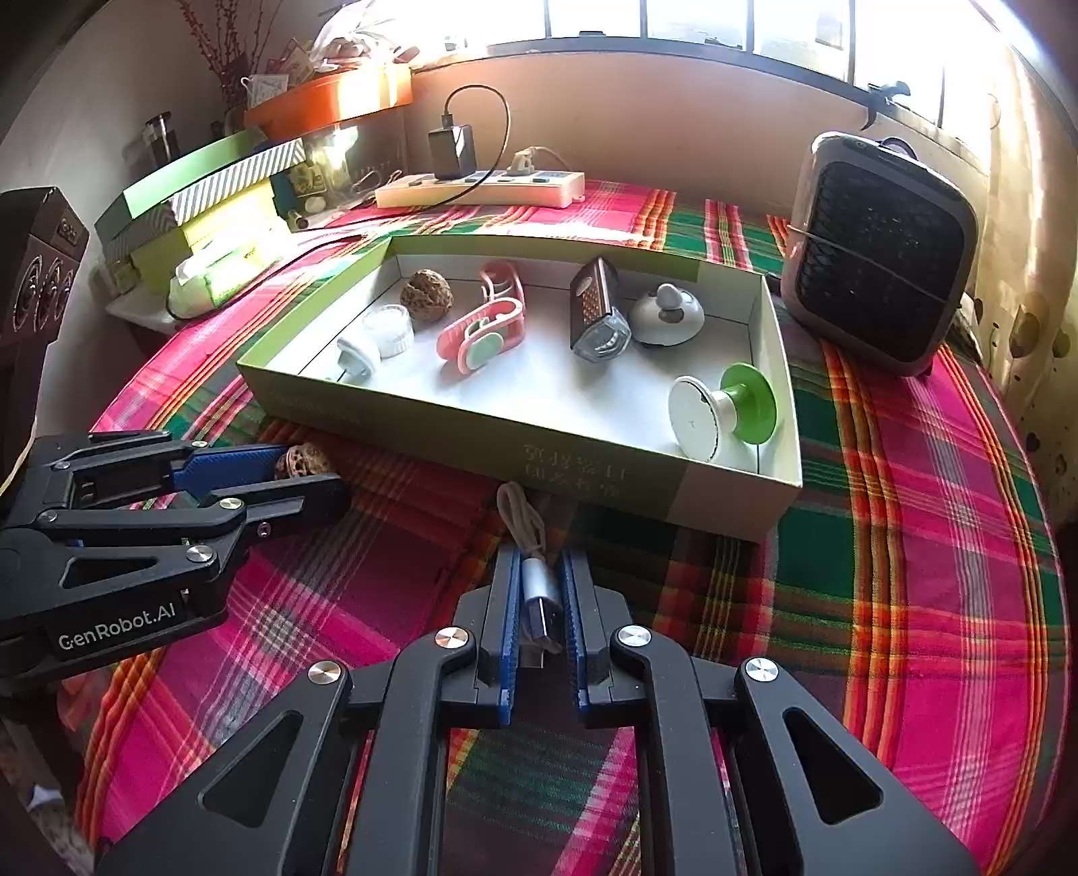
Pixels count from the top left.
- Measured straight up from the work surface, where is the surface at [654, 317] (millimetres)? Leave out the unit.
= 18
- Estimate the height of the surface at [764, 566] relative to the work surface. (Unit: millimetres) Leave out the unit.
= 0
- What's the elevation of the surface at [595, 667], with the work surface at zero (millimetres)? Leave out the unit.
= 44
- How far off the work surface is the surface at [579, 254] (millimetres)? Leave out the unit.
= 29
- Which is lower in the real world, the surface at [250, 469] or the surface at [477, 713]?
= surface at [250, 469]
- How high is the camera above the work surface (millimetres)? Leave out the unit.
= 126
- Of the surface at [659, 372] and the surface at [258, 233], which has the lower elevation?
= surface at [659, 372]
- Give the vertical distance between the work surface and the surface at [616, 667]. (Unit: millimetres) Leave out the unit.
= 41
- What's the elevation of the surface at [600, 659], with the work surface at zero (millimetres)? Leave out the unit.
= 43
